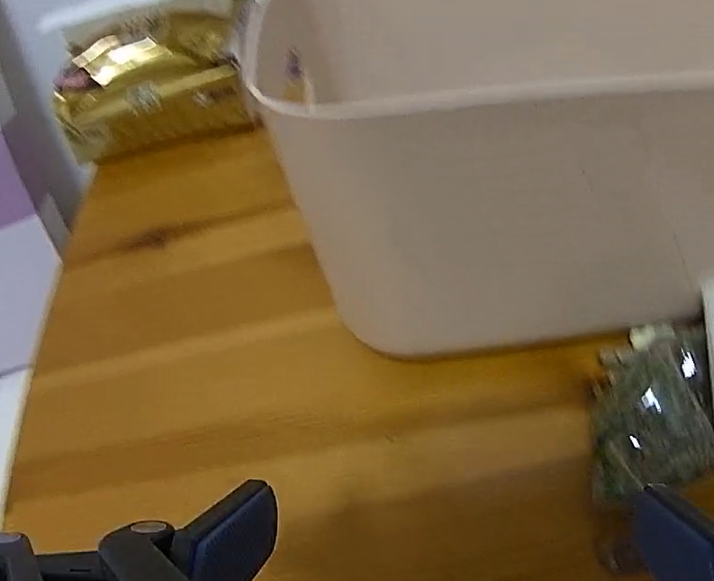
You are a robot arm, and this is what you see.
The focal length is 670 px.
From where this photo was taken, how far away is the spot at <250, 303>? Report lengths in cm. Roughly 29.7cm
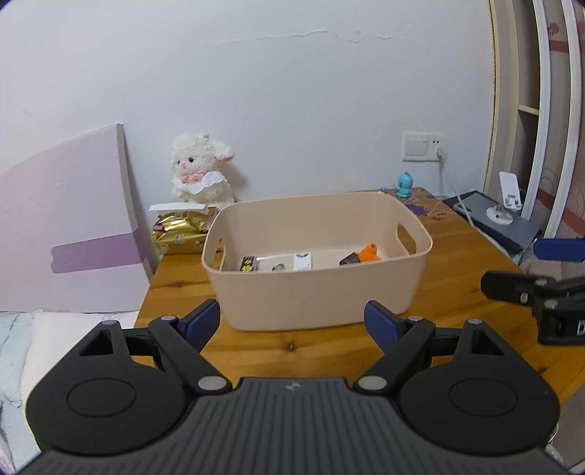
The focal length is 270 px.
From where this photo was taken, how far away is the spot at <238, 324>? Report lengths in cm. Roughly 33.7cm
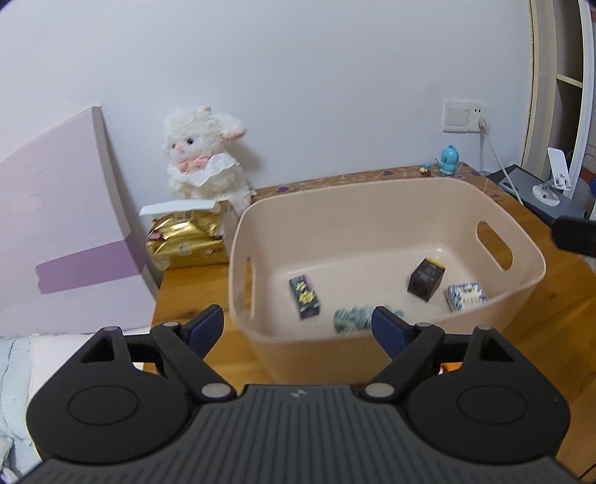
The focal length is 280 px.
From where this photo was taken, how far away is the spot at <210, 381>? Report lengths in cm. Roughly 6.3cm
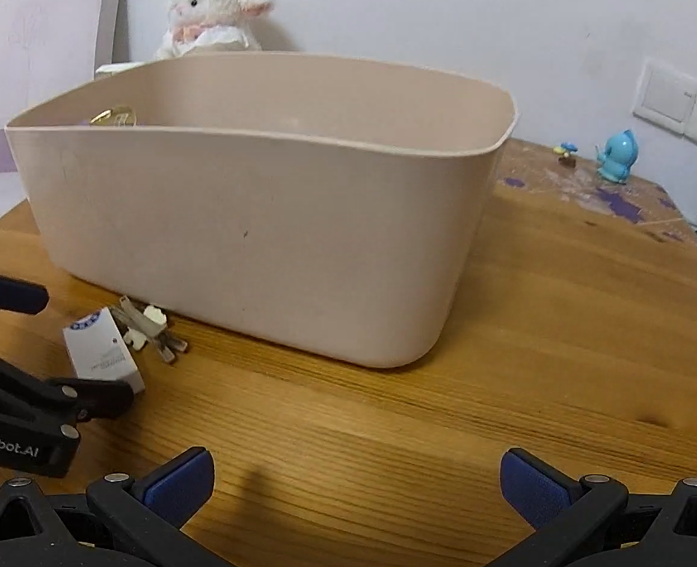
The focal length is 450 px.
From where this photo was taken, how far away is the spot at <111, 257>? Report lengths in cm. Roughly 22.0cm
